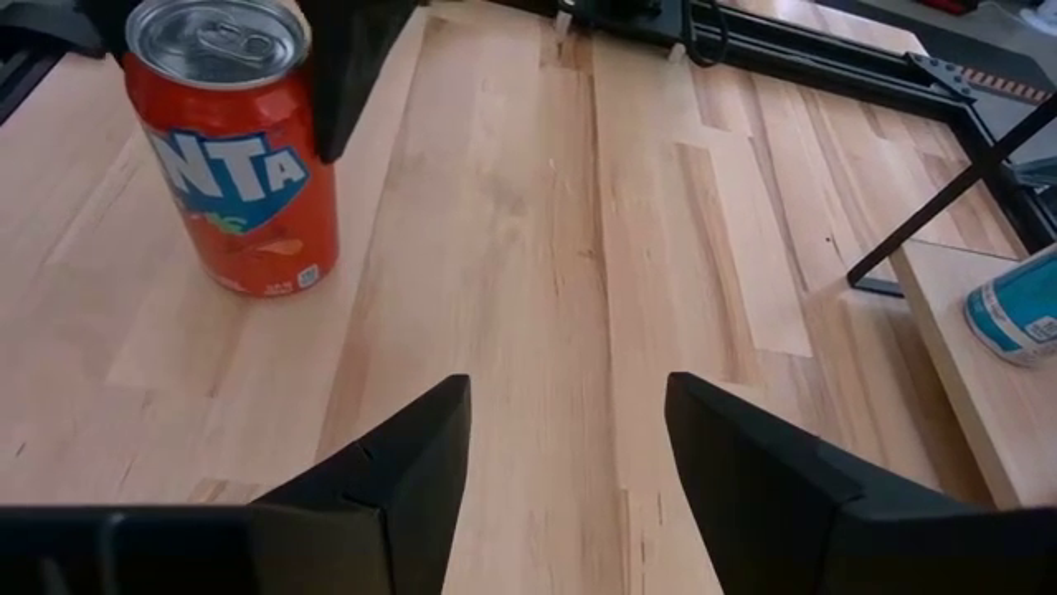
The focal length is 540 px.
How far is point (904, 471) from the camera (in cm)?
30.0
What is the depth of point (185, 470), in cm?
21.6
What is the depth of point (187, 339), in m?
0.244
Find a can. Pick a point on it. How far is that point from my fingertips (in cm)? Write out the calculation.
Where the fingertips would meet: at (576, 392), depth ≈ 10.9 cm
Can: at (218, 50), depth ≈ 17.4 cm
Forward = object depth − fingertip depth = 17.4 − 10.9 = 6.5 cm
Right of the fingertips ≈ -11.1 cm
Down from the fingertips ≈ -10.1 cm
Distance = √(forward² + right² + down²) = √(6.5² + (-11.1)² + (-10.1)²) = 16.4 cm
